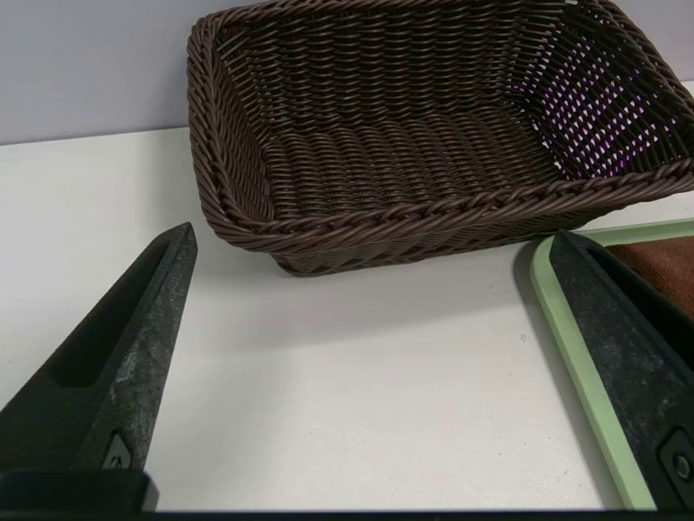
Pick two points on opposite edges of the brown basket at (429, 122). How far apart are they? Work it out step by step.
Real size ≈ 29.7 cm
Edge pixels: (193, 151), (681, 85)
Size in the image = √((681 − 193)² + (151 − 85)²) = 492 px
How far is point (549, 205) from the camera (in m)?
0.24
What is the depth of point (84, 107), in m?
0.38
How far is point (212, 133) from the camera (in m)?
0.26
